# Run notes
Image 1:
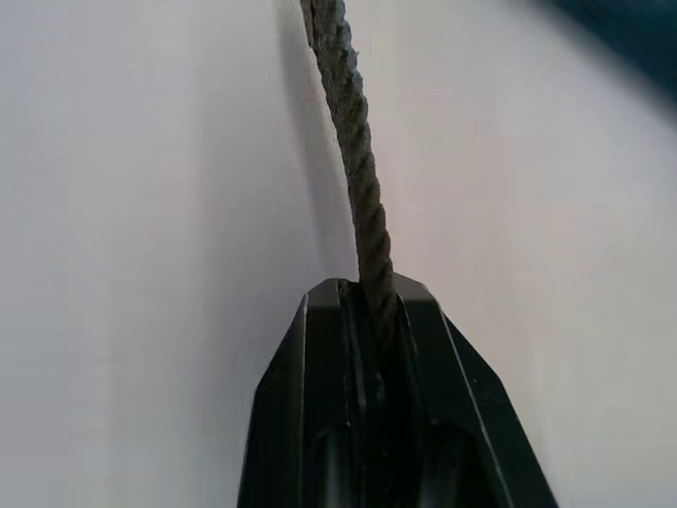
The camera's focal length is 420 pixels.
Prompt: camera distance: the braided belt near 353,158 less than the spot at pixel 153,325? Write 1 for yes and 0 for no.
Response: 1

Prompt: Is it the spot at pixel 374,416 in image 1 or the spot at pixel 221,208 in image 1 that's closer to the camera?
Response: spot at pixel 374,416 in image 1

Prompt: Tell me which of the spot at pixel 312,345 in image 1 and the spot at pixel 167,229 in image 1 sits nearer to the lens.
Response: spot at pixel 312,345 in image 1

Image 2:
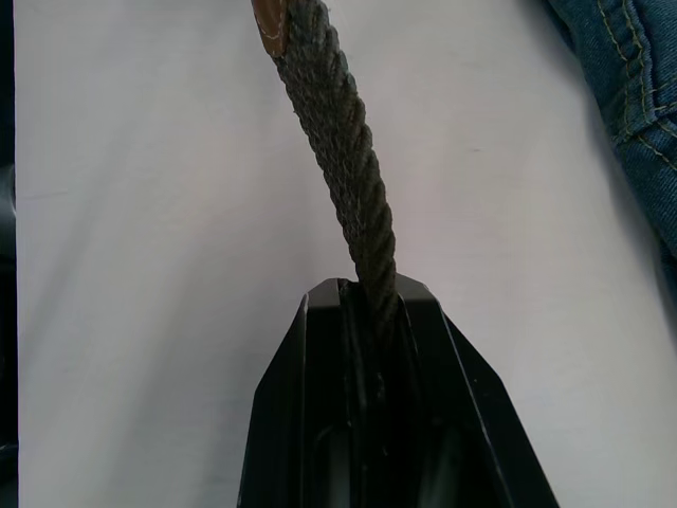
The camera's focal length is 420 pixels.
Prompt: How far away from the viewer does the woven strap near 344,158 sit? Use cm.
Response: 7.2

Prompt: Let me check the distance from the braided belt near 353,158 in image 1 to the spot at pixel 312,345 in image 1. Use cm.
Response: 3.5

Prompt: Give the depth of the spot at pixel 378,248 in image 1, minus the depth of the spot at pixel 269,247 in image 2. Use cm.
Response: -8.5

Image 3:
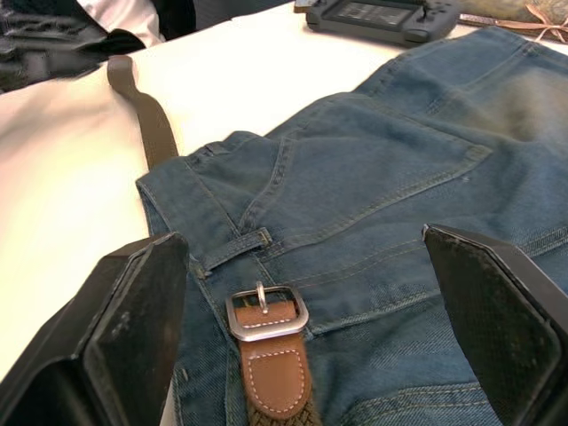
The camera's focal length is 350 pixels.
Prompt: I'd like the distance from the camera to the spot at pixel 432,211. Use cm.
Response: 23.7

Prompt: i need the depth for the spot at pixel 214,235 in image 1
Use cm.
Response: 11.3

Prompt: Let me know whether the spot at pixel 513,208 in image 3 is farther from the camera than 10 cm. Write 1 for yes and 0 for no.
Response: 1

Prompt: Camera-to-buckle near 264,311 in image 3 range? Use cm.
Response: 17.4

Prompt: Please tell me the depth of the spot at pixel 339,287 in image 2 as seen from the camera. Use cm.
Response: 7.6

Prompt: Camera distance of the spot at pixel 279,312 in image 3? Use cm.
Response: 17.3

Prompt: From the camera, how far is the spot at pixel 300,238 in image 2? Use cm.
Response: 15.5

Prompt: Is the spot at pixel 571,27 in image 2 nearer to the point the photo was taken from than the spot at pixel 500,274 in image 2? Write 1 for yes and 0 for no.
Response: 0

